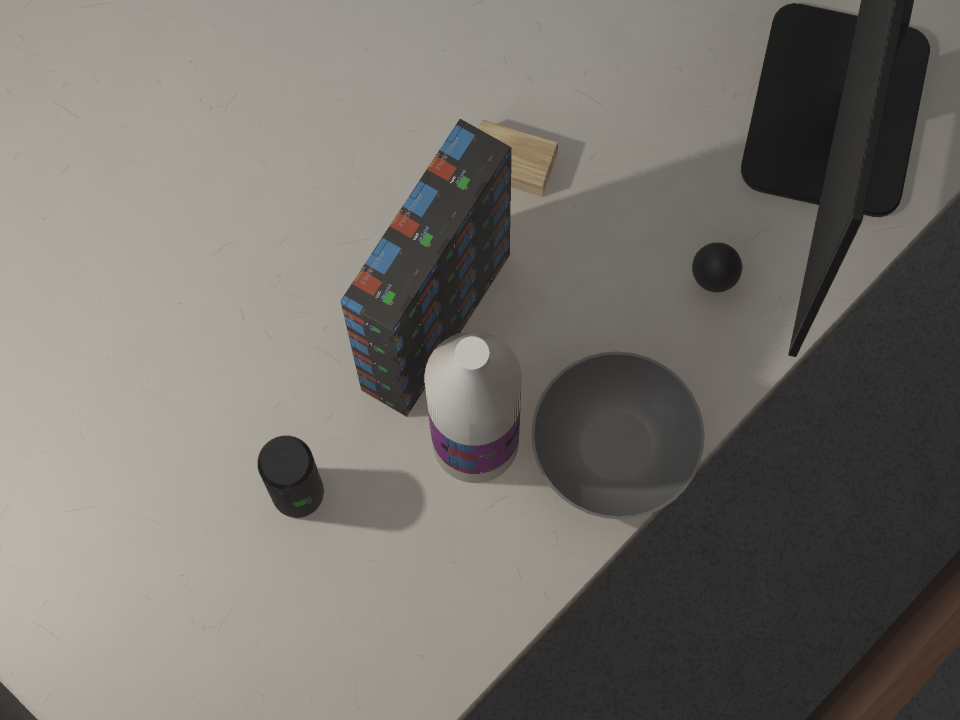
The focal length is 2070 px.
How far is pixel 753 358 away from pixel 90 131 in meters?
0.738

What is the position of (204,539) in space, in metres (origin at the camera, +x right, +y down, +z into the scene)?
(-0.275, 0.179, 2.074)

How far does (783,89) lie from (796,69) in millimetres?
27

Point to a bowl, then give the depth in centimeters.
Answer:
(617, 435), 209.7 centimeters

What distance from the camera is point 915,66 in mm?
2202

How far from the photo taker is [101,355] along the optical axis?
2129 mm

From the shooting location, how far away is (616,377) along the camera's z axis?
209.6 centimetres

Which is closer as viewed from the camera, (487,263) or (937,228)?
(487,263)

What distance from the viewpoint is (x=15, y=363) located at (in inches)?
83.75

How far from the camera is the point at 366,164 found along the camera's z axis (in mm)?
2186

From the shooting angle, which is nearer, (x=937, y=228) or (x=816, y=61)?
(x=816, y=61)

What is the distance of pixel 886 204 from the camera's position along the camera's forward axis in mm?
2159

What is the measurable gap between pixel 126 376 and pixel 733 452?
1043mm

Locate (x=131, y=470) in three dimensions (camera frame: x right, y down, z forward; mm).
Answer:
(-352, 112, 2094)

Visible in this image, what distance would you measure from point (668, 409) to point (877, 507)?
855mm

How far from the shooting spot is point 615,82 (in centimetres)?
221.1

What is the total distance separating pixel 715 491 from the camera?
286.0cm

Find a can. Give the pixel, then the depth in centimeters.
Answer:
(291, 476), 195.4 centimeters
